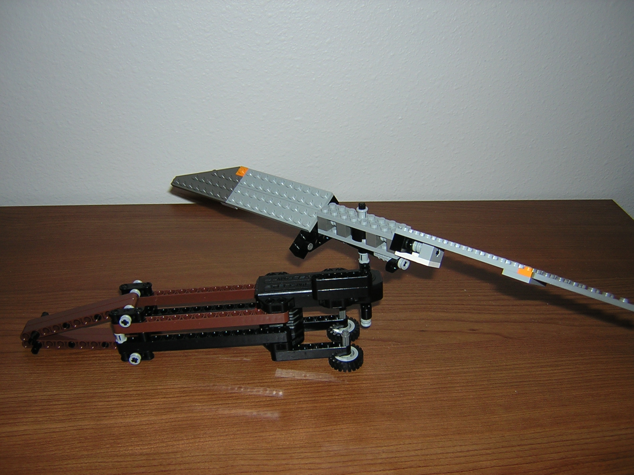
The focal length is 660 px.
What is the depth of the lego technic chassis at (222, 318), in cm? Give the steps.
Edge pixels: (22, 343), (370, 318)
Real span ≈ 23.9 cm
Span in the image = √((370 - 22)² + (343 - 318)²) = 349 px
Distance from the camera = focal length × real span / span in the image = 660 × 23.9 / 349 = 45.2 cm
